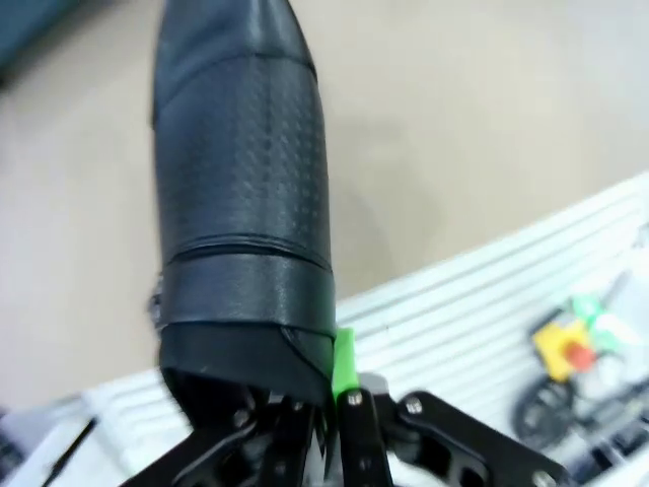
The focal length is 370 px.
> The spot at (463, 375) from the spot at (604, 89), distance?
1: 1284 mm
2: 258 mm
3: 752 mm
4: 440 mm
4
> Would you say the spot at (604, 89) or the spot at (267, 74) is farther from the camera?
1: the spot at (604, 89)
2: the spot at (267, 74)
1
> Relative to the camera, is the spot at (250, 420) nearer than the spot at (68, 270)?
1: Yes
2: No
1
> Report the point-to-point distance between the spot at (355, 270) and the spot at (285, 457).
1: 249 mm
2: 417 mm
1
